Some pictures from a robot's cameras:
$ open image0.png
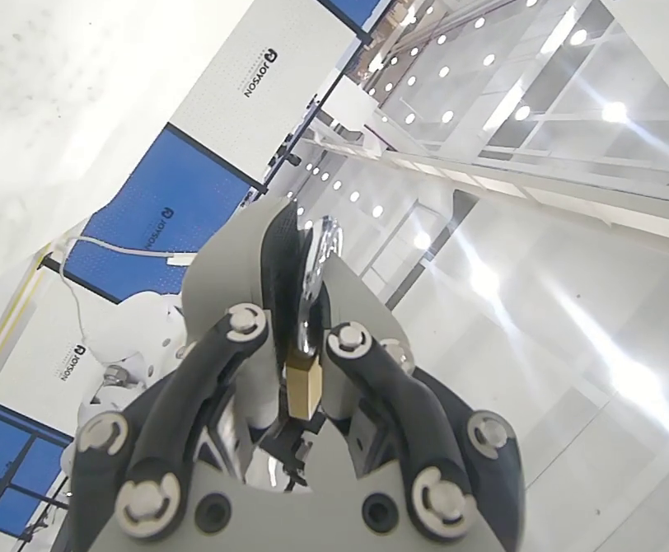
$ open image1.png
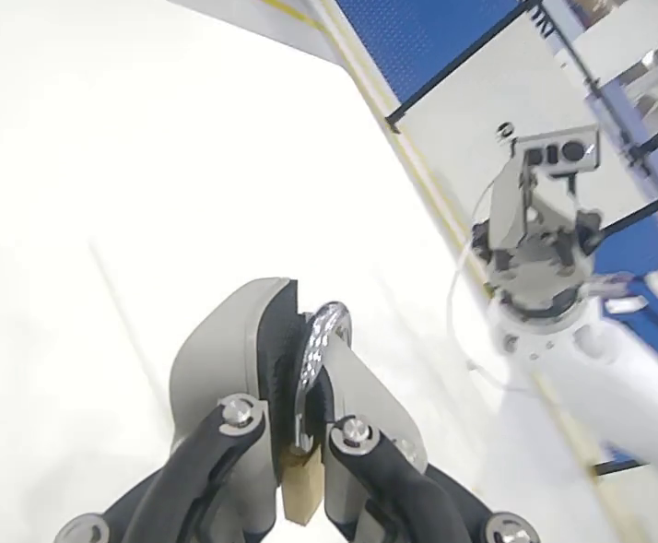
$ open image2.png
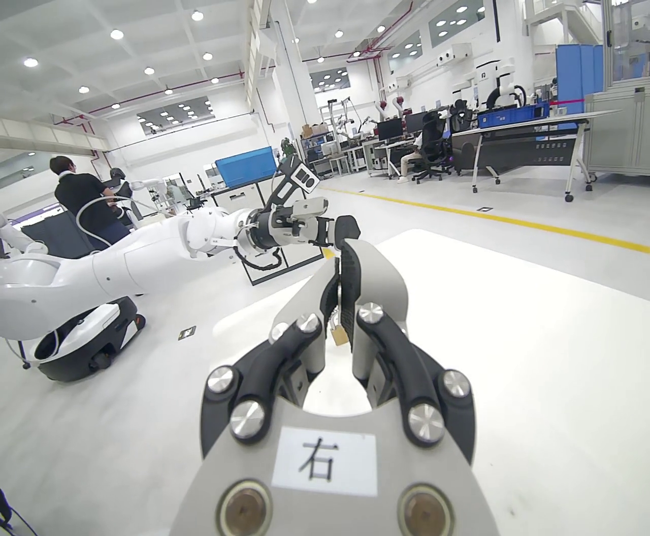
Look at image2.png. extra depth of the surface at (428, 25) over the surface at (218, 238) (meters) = 5.5
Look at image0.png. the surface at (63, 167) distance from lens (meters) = 0.3
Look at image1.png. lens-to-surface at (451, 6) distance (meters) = 2.9
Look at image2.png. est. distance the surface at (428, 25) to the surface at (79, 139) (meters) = 8.9
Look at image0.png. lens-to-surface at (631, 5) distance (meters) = 2.9
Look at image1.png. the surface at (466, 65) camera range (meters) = 3.0
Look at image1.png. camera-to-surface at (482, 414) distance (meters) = 0.6
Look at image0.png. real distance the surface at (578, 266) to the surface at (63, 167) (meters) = 6.9
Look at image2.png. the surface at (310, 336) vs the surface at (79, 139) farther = surface at (79, 139)
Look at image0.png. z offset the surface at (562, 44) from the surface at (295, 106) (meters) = 3.6
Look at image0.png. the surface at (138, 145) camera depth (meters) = 0.5
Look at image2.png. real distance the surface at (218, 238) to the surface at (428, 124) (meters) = 4.6
